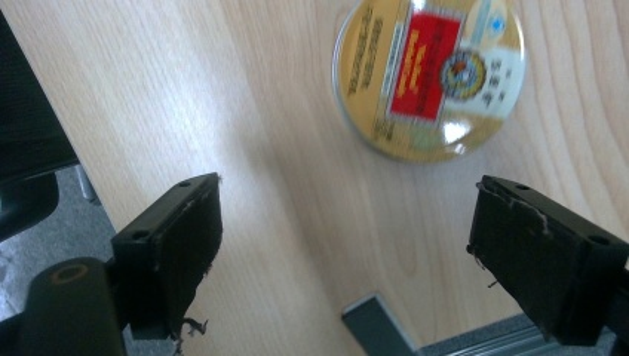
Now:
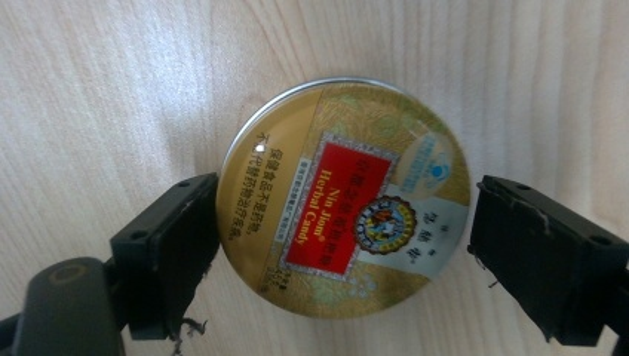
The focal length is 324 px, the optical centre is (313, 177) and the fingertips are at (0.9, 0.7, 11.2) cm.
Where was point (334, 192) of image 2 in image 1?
[422, 49]
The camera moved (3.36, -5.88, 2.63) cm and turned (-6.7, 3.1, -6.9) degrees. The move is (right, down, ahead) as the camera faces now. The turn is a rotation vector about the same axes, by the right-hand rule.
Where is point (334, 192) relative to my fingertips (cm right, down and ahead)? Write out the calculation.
Same point in image 1: (422, 49)
Lens distortion: small
Corrected for the turn = (422, 49) rotated by (6.7, -3.1, 6.9) degrees = (425, 20)
Shift in y = 20 - 192 = -172 px
Pixels from centre = 20 - 177 = -157 px
Depth = (focal length × move down - pixels from centre × move ahead) / shift = (324 × (-5.88) - (-157) × 2.63) / (-172) = (-1905.12 - (-412.91)) / (-172) = -1492.21 / (-172) = 8.7 cm
Right of the camera = (x - centre x) × depth / focal length = (334 - 313) × 8.7 / 324 = 0.6 cm
Down from the camera = (y - centre y) × depth / focal length = (192 - 177) × 8.7 / 324 = 0.4 cm
Offset = (right, down, depth) - fingertips = (0.6, 0.4, 8.7) - (0.9, 0.7, 11.2) = (-0.3, -0.3, -2.5) cm
Is that point where the fingertips would close? maybe
